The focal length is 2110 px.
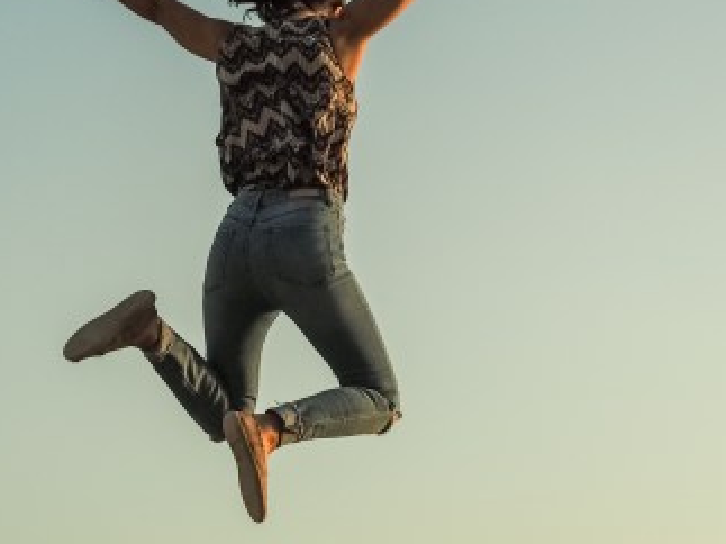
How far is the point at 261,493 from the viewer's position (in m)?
6.83

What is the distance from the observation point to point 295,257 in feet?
23.3

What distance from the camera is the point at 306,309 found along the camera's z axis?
7205mm

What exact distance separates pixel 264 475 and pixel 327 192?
104cm

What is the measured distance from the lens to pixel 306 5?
748cm

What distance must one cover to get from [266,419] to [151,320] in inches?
20.3

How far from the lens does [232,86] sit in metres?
7.41

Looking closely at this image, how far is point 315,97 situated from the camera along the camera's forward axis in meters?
7.22

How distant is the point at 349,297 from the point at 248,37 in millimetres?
981

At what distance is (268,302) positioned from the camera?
7303 mm

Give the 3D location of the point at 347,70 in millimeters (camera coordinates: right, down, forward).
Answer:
(-53, -700, 7403)

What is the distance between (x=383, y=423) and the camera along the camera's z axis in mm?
7386

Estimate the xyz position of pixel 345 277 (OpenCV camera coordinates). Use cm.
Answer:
(-6, 2, 722)

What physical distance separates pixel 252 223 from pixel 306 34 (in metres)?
0.68

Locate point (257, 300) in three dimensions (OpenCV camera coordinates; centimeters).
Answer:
(-36, 10, 731)

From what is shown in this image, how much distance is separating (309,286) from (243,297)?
0.29 m

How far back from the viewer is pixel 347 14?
24.4 feet

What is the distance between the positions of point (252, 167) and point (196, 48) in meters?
0.61
